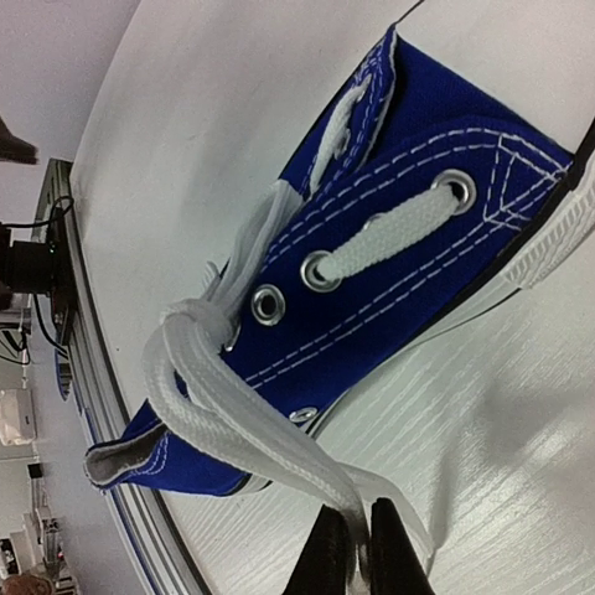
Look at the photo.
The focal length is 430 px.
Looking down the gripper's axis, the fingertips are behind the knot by 22 mm.
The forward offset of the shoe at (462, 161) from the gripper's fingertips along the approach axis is 25 mm.
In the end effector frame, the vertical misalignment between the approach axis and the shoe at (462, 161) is 76 mm up.
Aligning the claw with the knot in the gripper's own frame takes 38 mm to the left and 43 mm up.
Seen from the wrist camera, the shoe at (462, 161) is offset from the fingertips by 19 mm to the right.
